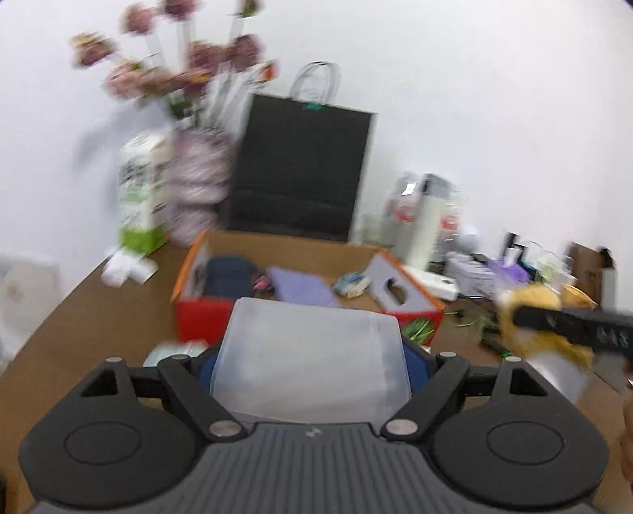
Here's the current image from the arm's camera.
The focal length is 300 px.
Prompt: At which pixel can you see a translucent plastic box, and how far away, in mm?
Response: (314,359), 117 millimeters

